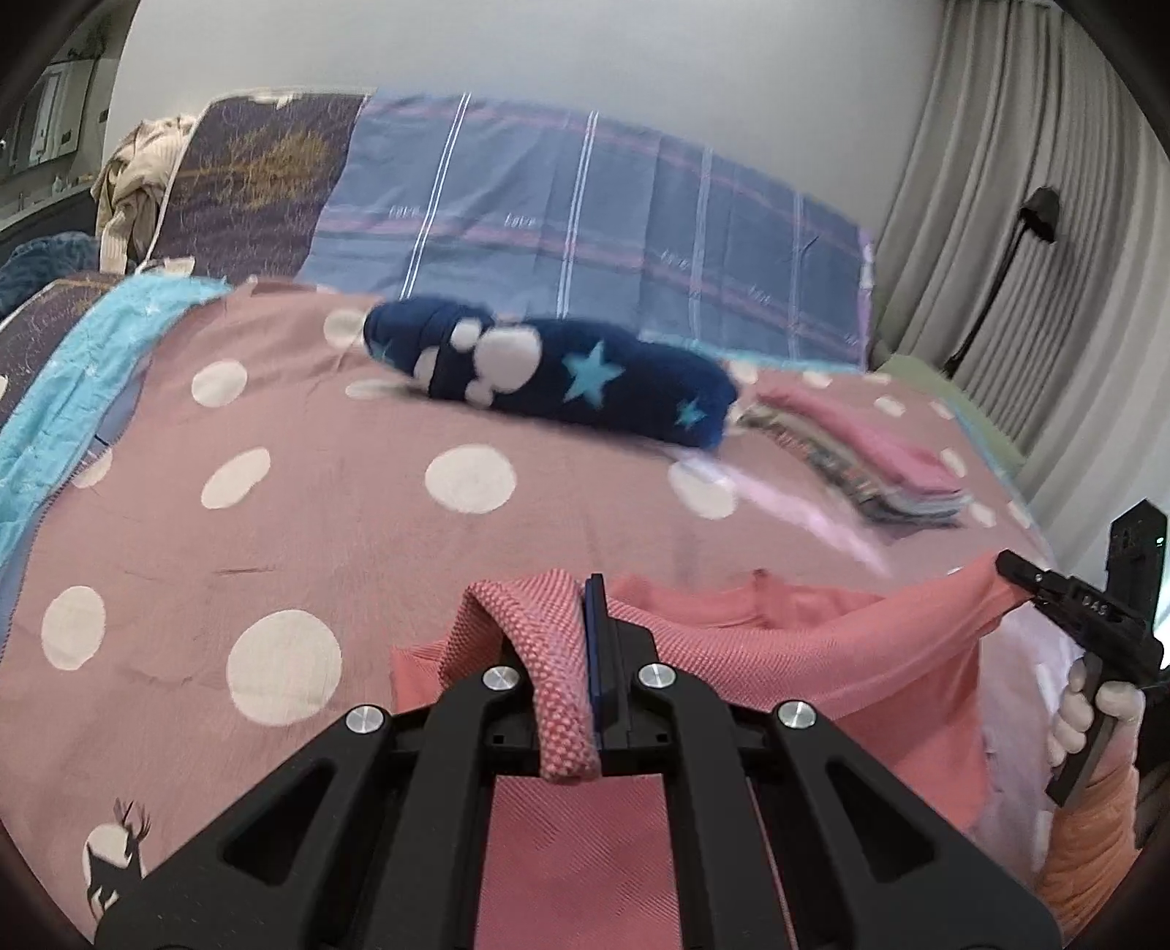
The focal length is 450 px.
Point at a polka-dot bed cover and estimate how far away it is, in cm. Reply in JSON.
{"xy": [307, 512], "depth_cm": 27.0}
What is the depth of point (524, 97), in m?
0.829
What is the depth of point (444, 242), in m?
0.797
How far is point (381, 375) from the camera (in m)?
0.466
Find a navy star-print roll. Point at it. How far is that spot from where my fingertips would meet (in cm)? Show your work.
Where the fingertips would meet: at (580, 591), depth ≈ 13.1 cm
Navy star-print roll: at (556, 381), depth ≈ 39.8 cm
Forward = object depth - fingertip depth = 39.8 - 13.1 = 26.7 cm
Right of the fingertips ≈ -2.3 cm
Down from the fingertips ≈ -11.8 cm
Distance = √(forward² + right² + down²) = √(26.7² + (-2.3)² + (-11.8)²) = 29.3 cm
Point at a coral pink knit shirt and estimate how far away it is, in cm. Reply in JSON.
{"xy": [775, 658], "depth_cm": 12.7}
